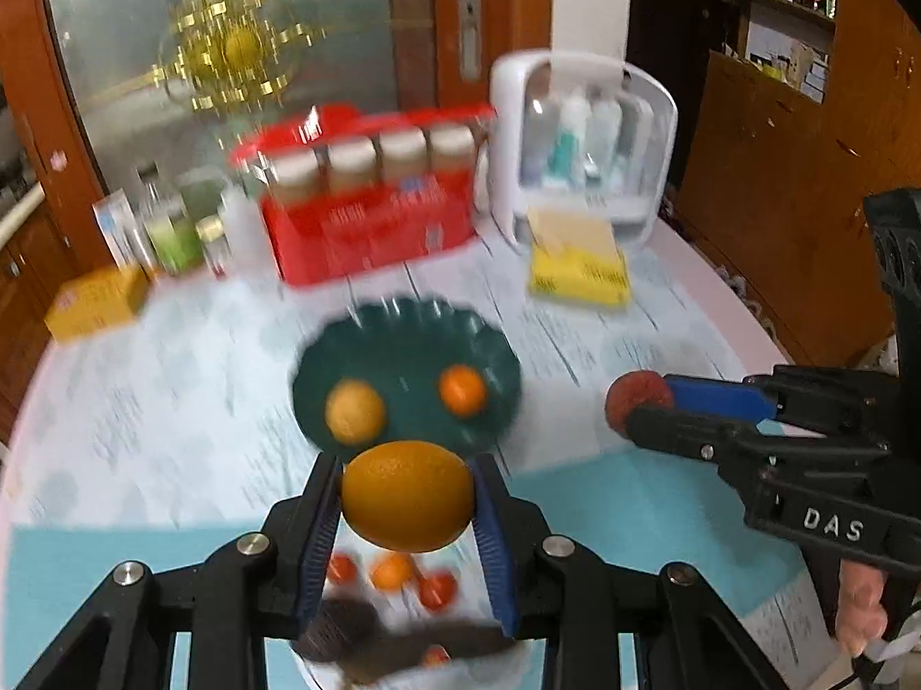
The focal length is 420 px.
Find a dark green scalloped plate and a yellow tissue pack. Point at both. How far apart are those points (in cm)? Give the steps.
Dark green scalloped plate: at (395, 344), depth ≈ 49.2 cm
Yellow tissue pack: at (578, 260), depth ≈ 49.1 cm
Difference in the image plane ≈ 25.5 cm
Depth difference = 49.2 - 49.1 = 0.1 cm
Distance = √(difference in the image plane² + depth difference²) = √(25.5² + 0.1²) = 25.5 cm
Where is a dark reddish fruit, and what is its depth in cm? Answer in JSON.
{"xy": [640, 387], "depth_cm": 15.7}
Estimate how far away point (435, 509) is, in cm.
9.9
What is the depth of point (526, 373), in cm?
46.1
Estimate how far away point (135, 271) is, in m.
0.583
